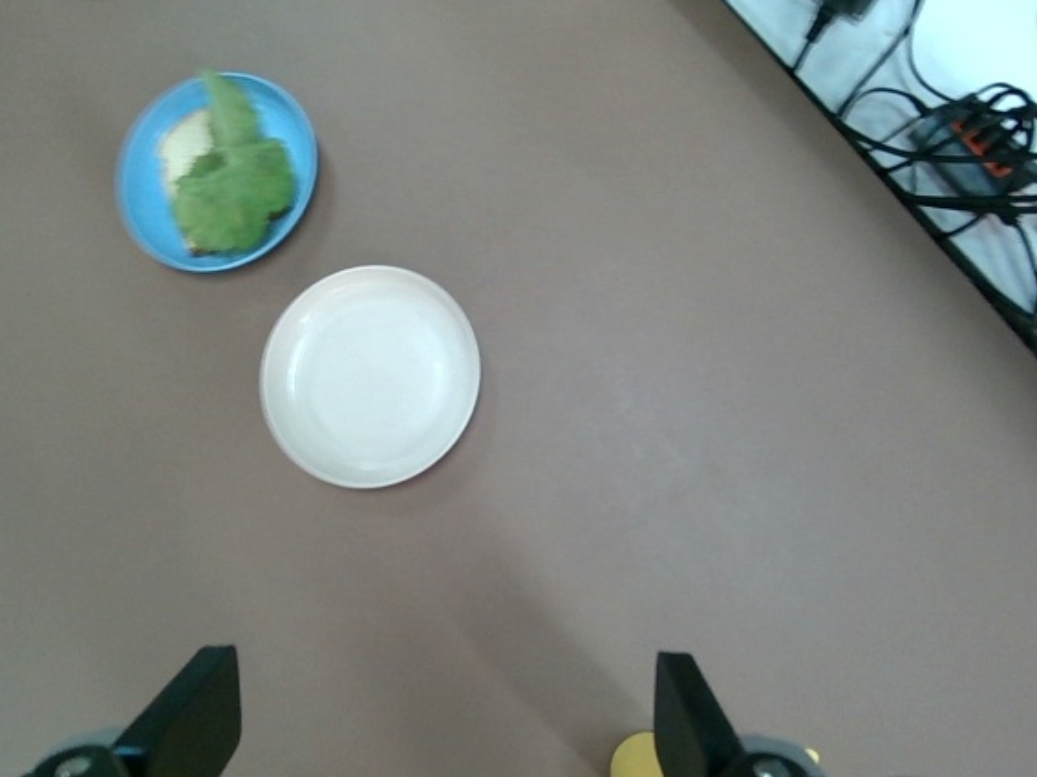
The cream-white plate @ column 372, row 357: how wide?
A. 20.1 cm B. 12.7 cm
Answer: A
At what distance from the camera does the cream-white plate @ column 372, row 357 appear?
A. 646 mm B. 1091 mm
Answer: A
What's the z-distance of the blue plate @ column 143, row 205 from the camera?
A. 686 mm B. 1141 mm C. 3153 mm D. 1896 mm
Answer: A
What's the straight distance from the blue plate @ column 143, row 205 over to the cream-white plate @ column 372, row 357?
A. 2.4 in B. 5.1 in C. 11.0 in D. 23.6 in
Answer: C
